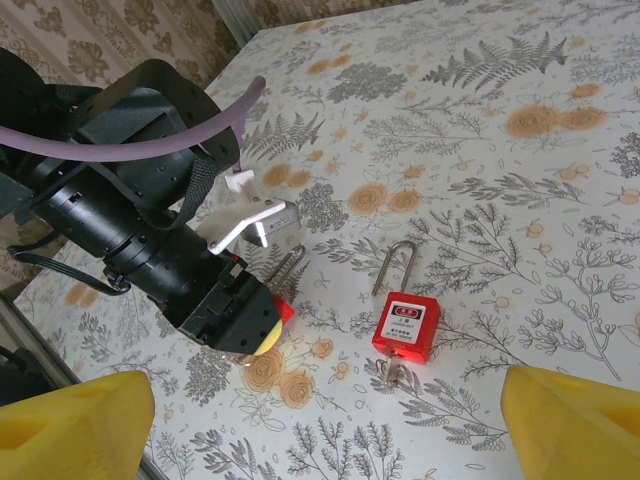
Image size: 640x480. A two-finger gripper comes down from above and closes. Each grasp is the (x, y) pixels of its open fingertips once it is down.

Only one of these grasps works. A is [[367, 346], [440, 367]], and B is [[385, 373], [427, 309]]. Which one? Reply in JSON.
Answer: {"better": "A", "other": "too_narrow"}

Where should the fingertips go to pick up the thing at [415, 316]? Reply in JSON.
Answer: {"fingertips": [[369, 334], [446, 353]]}

